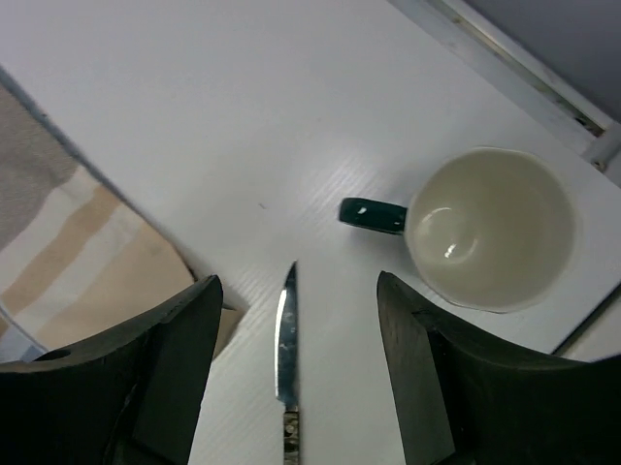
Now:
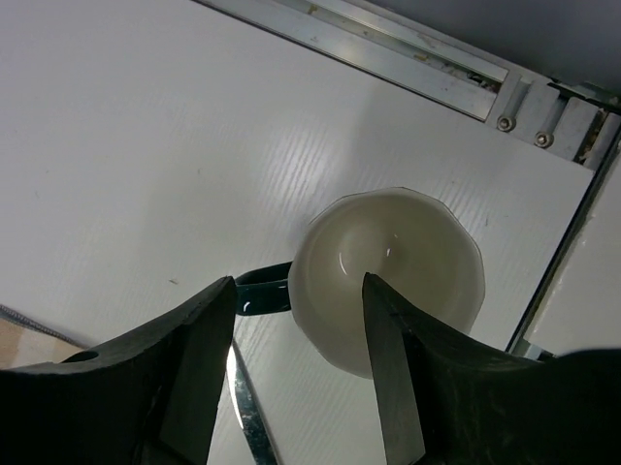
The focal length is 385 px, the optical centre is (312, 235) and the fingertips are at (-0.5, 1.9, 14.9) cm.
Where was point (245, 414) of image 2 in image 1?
[284, 343]
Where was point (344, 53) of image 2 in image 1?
[476, 64]
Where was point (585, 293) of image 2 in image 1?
out of view
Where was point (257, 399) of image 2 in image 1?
[299, 337]
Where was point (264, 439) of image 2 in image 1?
[292, 372]
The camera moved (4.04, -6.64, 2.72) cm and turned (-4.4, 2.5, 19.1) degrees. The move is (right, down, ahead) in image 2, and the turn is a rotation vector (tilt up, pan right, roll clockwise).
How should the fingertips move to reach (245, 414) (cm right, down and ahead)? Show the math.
Match in image 1: (284, 343)
Lens distortion: small
With the camera's turn undone = (284, 343) rotated by (4.4, -2.5, -19.1) degrees = (300, 318)
Disparity in y = 318 − 414 = -96 px
Pixels from centre = 318 − 235 = 83 px
Depth = (focal length × move down − pixels from centre × move ahead) ÷ disparity = (385 × (-6.64) − 83 × 2.72) ÷ (-96) = (-2556.4 − 225.76) ÷ (-96) = -2782.16 ÷ (-96) = 29.0 cm
Right of the camera ≈ -5.1 cm
Down from the camera ≈ 13.7 cm
From the fingertips = (right, down, depth) − fingertips = (-5.1, 13.7, 29.0) − (-0.5, 1.9, 14.9) = (-4.6, 11.8, 14.1) cm
Between the fingers? no
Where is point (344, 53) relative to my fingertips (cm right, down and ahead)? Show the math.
Match in image 1: (476, 64)
Lens distortion: small
With the camera's turn undone = (476, 64) rotated by (4.4, -2.5, -19.1) degrees = (392, -13)
Disparity in y = -13 − 53 = -66 px
Pixels from centre = -13 − 235 = -248 px
Depth = (focal length × move down − pixels from centre × move ahead) ÷ disparity = (385 × (-6.64) − (-248) × 2.72) ÷ (-66) = (-2556.4 − (-674.56)) ÷ (-66) = -1881.84 ÷ (-66) = 28.5 cm
Right of the camera = (x − centre x) × depth ÷ focal length = (344 − 312) × 28.5 ÷ 385 = 2.4 cm
Down from the camera = (y − centre y) × depth ÷ focal length = (53 − 235) × 28.5 ÷ 385 = -13.5 cm
From the fingertips = (right, down, depth) − fingertips = (2.4, -13.5, 28.5) − (-0.5, 1.9, 14.9) = (2.9, -15.4, 13.6) cm
Between the fingers? no
